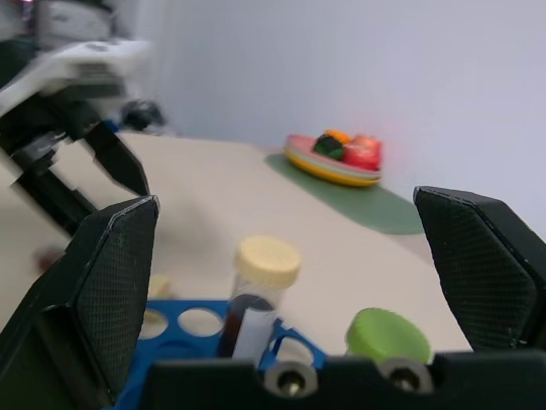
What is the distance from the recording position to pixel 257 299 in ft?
0.669

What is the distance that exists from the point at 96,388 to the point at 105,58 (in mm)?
185

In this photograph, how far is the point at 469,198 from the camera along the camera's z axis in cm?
8.6

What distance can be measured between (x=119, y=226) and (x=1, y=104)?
0.602 feet

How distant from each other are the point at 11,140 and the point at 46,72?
52mm

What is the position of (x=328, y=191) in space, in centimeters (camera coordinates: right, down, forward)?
(9.6, -2.4, 70.5)

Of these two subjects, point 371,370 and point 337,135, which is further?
point 337,135

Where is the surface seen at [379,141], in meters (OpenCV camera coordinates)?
(0.204, -0.121, 0.773)

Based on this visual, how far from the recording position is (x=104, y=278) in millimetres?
69

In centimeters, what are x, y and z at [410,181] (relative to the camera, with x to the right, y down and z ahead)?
(24.7, -4.3, 73.3)

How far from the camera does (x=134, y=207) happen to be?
8.8 centimetres

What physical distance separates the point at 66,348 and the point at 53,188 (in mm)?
202

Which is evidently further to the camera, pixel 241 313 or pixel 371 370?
pixel 241 313

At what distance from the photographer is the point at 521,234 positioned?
0.073 meters

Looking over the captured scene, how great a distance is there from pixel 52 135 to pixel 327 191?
0.522 m

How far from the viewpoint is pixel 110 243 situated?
0.072 metres

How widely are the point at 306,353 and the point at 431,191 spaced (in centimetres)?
20.7

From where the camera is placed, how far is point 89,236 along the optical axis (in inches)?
2.81

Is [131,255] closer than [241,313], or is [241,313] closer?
[131,255]

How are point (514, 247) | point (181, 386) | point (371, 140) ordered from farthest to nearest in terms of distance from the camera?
1. point (371, 140)
2. point (514, 247)
3. point (181, 386)

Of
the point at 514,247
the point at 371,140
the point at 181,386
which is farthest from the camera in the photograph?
the point at 371,140

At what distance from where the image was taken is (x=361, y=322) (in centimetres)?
17.5

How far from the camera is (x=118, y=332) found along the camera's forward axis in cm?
7.3
